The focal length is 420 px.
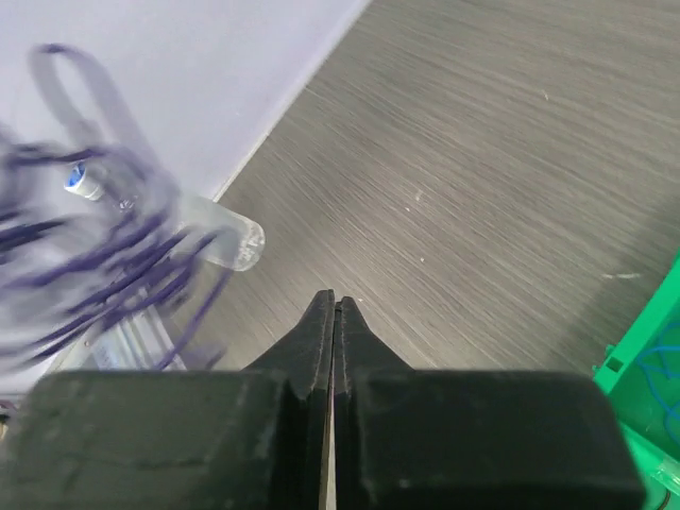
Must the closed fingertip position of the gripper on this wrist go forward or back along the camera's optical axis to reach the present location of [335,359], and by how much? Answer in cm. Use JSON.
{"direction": "back", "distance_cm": 6.1}

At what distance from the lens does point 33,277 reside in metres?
0.556

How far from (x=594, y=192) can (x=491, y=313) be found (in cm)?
12.9

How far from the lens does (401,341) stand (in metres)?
0.382

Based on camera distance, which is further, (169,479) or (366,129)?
(366,129)

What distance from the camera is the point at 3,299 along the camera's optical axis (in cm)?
55.3

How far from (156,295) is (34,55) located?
0.999 feet

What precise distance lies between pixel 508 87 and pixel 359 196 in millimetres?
181

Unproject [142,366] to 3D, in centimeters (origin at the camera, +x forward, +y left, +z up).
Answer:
(54.8, 26.4, -14.8)

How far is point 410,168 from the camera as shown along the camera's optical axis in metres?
0.429

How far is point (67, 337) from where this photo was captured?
25.31 inches

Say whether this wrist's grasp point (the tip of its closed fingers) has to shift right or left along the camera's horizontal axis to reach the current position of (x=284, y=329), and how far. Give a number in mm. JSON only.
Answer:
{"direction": "left", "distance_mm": 59}

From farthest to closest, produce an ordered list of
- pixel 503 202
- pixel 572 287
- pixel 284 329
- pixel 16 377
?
pixel 16 377 > pixel 284 329 > pixel 503 202 > pixel 572 287

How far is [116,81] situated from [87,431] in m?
0.551

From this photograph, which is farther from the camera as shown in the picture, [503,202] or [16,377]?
[16,377]

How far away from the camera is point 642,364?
284 mm

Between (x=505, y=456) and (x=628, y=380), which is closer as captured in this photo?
(x=505, y=456)

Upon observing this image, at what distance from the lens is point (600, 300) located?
31.2cm

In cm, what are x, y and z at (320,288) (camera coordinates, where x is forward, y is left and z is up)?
(44.4, 2.3, -3.6)

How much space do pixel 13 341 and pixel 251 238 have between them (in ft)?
1.359

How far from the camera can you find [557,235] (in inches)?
13.40

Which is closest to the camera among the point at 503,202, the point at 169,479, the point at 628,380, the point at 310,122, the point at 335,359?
the point at 169,479

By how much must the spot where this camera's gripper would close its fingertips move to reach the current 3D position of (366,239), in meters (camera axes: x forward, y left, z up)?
(0.283, -0.028, 0.034)

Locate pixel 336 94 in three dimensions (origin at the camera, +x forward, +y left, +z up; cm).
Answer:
(51.5, 0.7, 19.9)

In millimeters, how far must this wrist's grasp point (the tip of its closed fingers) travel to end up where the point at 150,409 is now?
118

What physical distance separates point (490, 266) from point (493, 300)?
0.030 metres

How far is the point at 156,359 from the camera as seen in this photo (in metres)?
0.540
